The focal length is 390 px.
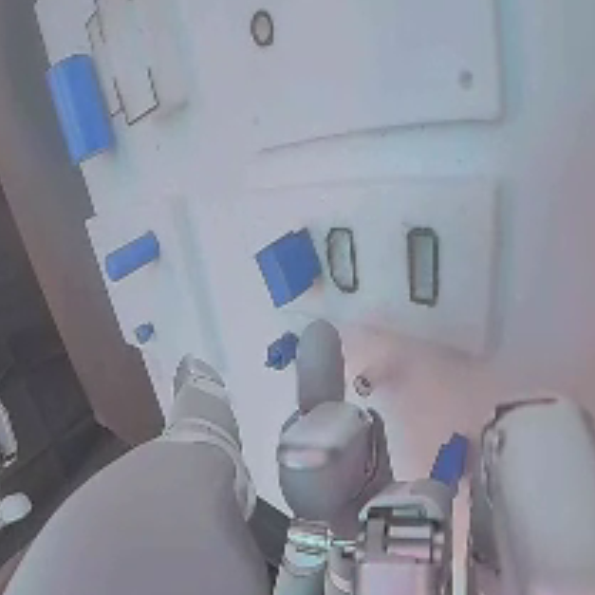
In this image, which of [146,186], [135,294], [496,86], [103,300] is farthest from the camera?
[103,300]

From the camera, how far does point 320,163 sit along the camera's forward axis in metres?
0.167

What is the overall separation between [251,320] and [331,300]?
0.068 metres

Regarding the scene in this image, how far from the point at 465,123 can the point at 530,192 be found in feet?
0.089

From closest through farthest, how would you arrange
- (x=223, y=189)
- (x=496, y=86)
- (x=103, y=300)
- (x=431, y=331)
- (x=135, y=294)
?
1. (x=496, y=86)
2. (x=431, y=331)
3. (x=223, y=189)
4. (x=135, y=294)
5. (x=103, y=300)

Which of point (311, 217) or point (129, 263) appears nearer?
point (311, 217)

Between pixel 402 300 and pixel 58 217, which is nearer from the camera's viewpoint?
pixel 402 300

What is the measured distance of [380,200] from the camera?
0.149 meters

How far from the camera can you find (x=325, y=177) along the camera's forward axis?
167 mm

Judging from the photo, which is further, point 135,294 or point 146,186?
point 135,294

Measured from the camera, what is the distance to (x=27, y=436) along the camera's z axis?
1.001 meters

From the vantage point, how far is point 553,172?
110 mm

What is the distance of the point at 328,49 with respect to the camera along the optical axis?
0.460 ft

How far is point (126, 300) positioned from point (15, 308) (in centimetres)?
88.9

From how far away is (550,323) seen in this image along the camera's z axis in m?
0.123

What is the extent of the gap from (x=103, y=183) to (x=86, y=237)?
0.110 m

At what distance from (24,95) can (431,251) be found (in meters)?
0.455

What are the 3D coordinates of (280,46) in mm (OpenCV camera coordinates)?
(-5, -83, 152)

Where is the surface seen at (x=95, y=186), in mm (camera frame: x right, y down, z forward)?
(-171, -87, 314)

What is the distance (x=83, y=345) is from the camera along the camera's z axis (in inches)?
21.77

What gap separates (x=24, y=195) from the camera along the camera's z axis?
19.02 inches

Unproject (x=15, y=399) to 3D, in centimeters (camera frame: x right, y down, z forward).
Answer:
(-85.6, 19.7, 95.9)
